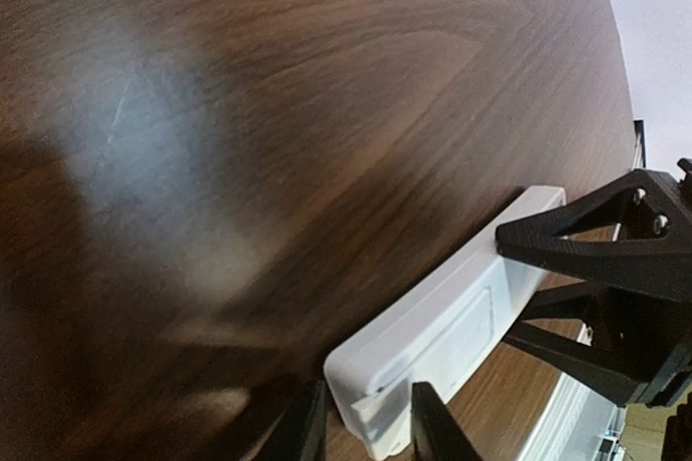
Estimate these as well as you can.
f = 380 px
**Question:** Give the lateral move that would center the gripper on the small white rectangular cover plate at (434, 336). Tell me briefly.
**Answer:** Maybe 1.9 cm right.

